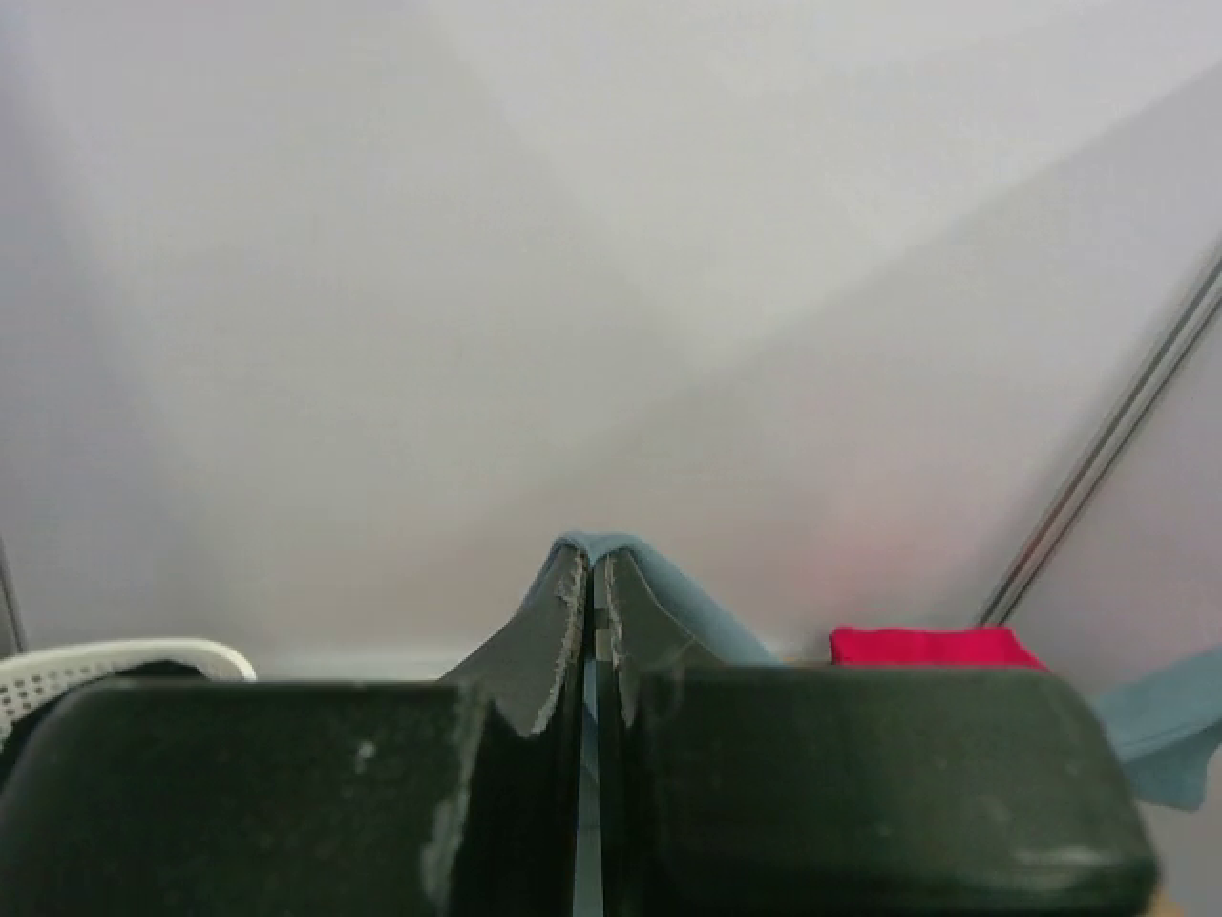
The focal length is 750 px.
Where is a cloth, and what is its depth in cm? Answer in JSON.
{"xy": [986, 644], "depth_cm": 95.3}
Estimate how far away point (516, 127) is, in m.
0.58
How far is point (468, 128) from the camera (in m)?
0.57
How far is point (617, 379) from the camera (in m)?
0.72
